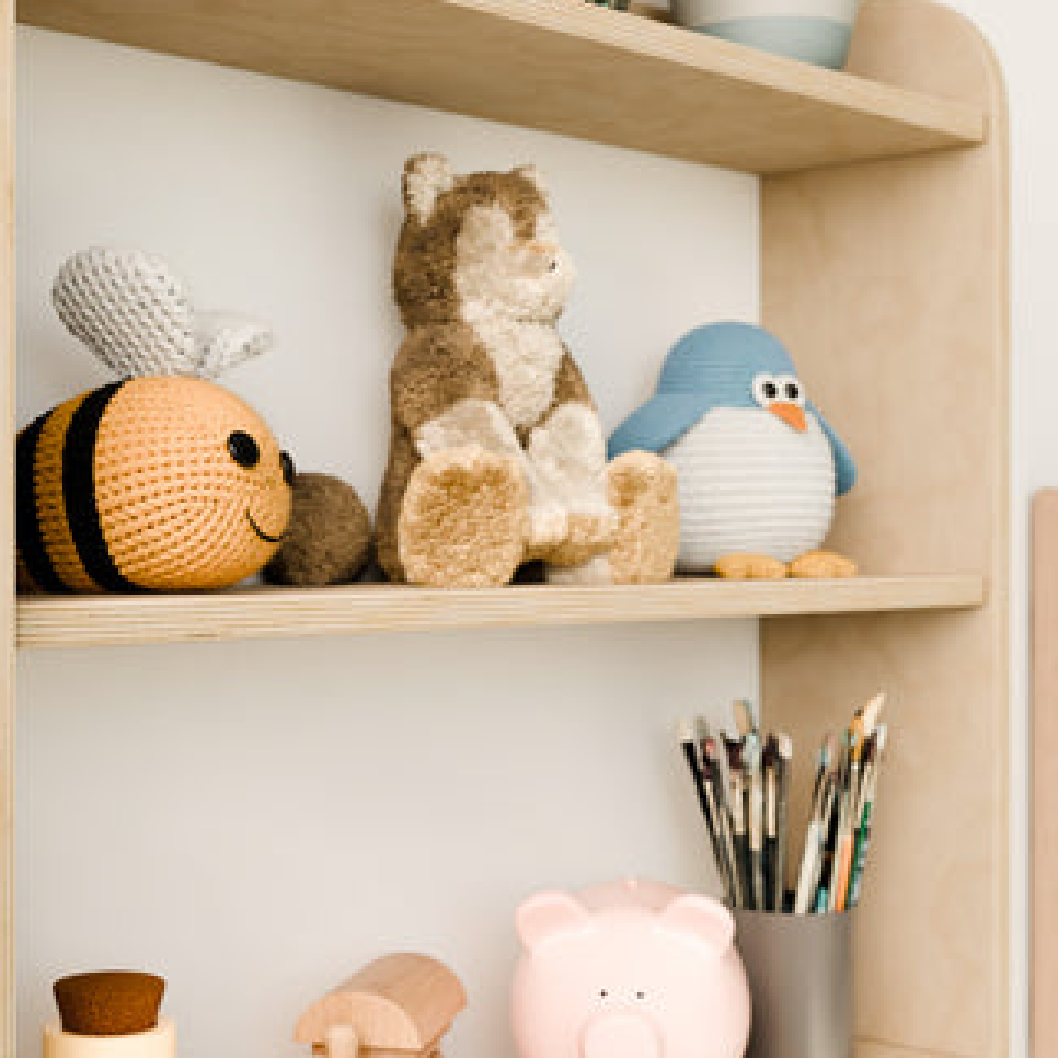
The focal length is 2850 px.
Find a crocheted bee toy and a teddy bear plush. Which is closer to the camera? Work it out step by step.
Crocheted bee toy: at (149, 445), depth ≈ 119.1 cm
Teddy bear plush: at (501, 405), depth ≈ 139.3 cm
Comparison: 119.1 < 139.3
Answer: crocheted bee toy
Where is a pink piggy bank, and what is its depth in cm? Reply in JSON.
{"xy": [629, 1010], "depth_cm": 140.7}
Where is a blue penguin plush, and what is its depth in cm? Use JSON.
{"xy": [744, 455], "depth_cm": 149.6}
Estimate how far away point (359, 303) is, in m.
1.45
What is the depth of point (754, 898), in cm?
153.9
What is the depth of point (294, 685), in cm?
142.3
